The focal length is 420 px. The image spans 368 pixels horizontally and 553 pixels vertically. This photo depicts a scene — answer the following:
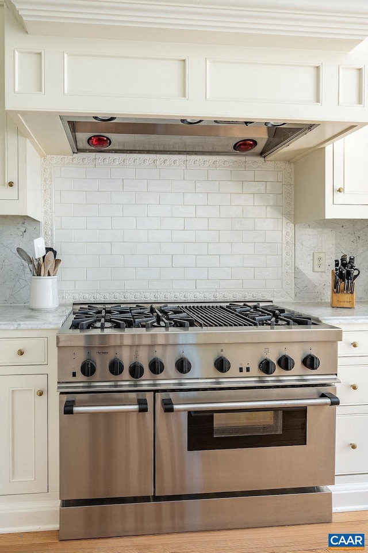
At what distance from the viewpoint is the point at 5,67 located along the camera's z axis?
71.9 inches

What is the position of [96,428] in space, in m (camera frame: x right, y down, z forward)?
(-0.38, 0.67, 1.83)

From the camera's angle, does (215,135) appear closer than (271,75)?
No

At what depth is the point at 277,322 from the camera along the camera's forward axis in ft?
6.82

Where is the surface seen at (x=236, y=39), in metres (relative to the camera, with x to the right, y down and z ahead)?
(0.24, -1.08, 1.91)

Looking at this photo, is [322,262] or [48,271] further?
[322,262]

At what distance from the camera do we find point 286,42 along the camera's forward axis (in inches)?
76.5

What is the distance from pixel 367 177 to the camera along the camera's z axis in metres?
2.37

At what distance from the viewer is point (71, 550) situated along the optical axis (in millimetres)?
1773

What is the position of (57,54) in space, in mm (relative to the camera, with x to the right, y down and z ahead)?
(-559, -982, 1848)

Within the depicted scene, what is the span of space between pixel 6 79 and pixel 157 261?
1.28 metres

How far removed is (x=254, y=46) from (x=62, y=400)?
184cm

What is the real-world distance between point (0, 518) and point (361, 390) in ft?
5.99

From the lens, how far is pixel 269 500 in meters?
1.94

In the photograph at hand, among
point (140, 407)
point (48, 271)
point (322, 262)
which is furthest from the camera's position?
point (322, 262)

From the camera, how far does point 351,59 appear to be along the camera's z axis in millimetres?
2016

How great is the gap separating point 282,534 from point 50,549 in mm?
1022

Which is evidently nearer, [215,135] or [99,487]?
[99,487]

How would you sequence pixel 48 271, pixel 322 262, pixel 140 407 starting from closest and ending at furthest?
1. pixel 140 407
2. pixel 48 271
3. pixel 322 262

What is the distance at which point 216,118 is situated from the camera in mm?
1976

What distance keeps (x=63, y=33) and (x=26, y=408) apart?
5.53 ft

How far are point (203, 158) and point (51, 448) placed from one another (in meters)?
1.85

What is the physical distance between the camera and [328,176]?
2.35 meters
